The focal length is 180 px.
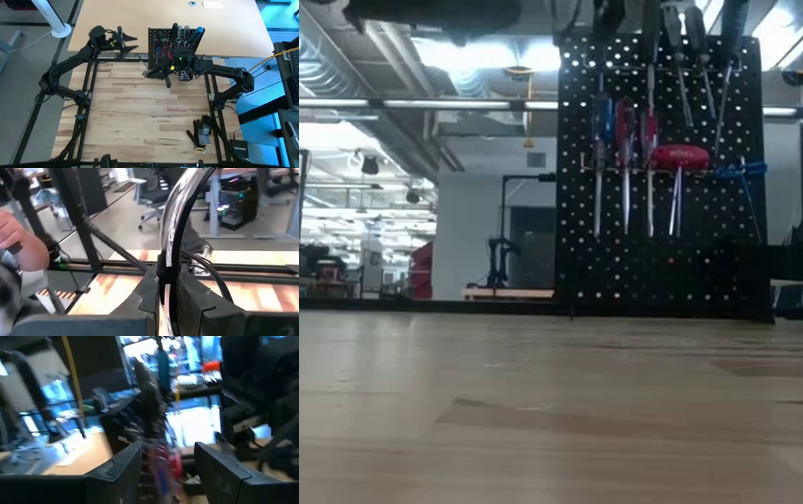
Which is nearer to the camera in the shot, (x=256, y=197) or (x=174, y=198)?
(x=174, y=198)

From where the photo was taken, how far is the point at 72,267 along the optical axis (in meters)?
0.79

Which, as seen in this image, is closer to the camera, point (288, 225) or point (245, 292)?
point (245, 292)

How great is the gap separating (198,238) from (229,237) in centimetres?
185.2

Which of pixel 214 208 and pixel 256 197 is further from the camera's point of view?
pixel 256 197

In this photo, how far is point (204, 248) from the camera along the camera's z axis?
732 millimetres

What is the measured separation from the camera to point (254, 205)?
7.848 feet

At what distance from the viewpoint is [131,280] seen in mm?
672

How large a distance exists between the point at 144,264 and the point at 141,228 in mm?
2242

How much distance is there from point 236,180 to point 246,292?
2253mm

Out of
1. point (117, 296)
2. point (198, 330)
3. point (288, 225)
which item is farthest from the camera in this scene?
point (288, 225)

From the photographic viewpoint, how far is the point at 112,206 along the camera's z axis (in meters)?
4.19

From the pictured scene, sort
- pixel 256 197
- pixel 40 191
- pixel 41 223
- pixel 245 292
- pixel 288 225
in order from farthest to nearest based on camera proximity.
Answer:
pixel 40 191, pixel 256 197, pixel 288 225, pixel 41 223, pixel 245 292

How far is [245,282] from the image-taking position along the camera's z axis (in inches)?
22.58

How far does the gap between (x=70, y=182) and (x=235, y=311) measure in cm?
61.9

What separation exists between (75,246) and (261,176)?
2.81 m

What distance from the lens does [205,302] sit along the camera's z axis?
0.210 feet

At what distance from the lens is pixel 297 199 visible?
1.73 metres

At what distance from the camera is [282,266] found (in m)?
0.58

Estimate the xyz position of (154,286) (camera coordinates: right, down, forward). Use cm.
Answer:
(0.2, 1.5, 7.8)

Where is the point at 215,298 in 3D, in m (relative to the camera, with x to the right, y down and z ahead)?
(0.025, 0.018, 0.067)

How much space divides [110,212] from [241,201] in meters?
2.58

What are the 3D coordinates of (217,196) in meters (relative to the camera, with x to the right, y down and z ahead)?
(0.787, -0.647, 2.018)
